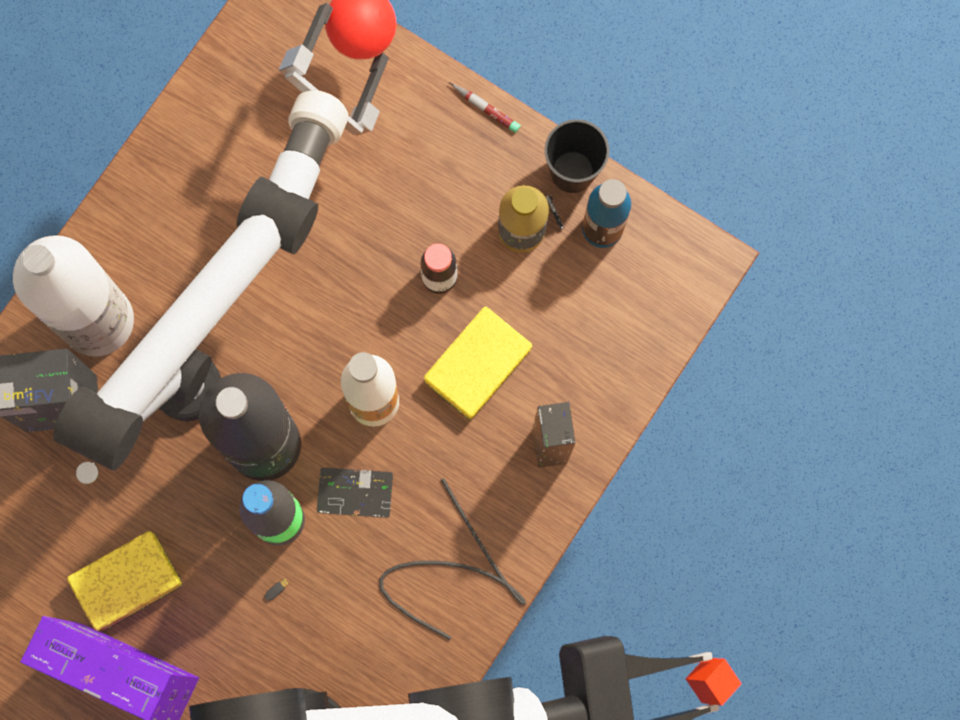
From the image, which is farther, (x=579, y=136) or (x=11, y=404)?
(x=579, y=136)

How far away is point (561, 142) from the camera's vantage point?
2212mm

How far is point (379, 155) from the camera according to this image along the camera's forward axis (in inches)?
88.65

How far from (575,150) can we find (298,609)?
25.20 inches

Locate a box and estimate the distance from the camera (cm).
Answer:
(109, 670), 192.9 cm

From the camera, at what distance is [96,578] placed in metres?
2.120

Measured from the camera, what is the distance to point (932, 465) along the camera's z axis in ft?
9.269

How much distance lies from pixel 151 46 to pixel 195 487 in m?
1.017

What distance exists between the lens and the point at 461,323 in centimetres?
221.4

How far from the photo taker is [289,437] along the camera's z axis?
2.054 meters

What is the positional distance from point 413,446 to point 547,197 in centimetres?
34.1

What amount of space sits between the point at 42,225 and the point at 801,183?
1.186 m

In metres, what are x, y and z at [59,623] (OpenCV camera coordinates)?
(-0.440, 0.276, 1.941)

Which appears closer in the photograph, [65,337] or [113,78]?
[65,337]

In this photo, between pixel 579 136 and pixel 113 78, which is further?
pixel 113 78

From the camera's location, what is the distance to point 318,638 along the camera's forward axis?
2.145 m

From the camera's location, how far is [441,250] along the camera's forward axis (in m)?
2.125

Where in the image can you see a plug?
[276,589]

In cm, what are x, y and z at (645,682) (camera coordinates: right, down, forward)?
(24.7, 48.0, 276.3)
